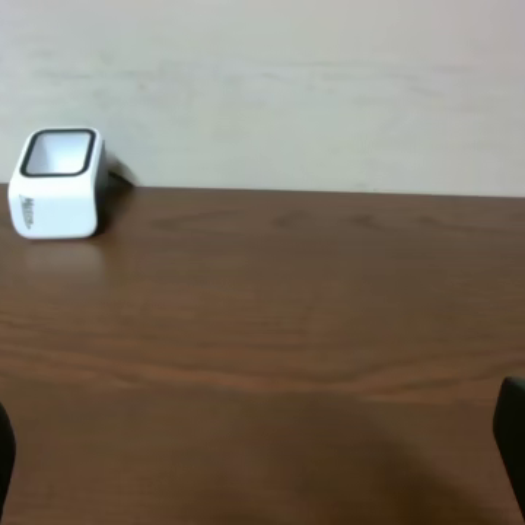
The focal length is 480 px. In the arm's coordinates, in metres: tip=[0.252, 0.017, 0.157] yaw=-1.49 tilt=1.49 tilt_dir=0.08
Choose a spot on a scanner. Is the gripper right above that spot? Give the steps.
Scanner: pixel (56, 183)
Spot straight below the gripper: below the image
Offset right in the image ~ -0.187 m
Offset up in the image ~ 0.384 m
Image right, in the arm's axes = (cos(yaw), sin(yaw)) = (cos(-1.49), sin(-1.49)) = (0.081, -0.997)
Image up, in the arm's axes = (-sin(yaw), cos(yaw)) = (0.997, 0.081)
Move = offset right * image right + offset up * image up = -0.187 * (0.081, -0.997) + 0.384 * (0.997, 0.081) = (0.368, 0.218) m
Target = tip + move = (0.252, 0.017) + (0.368, 0.218) = (0.620, 0.235) m
Length of the move = sqrt(0.368**2 + 0.218**2) = 0.428 m
Lined up (within 0.02 m)? 0.428 >= 0.02, so no
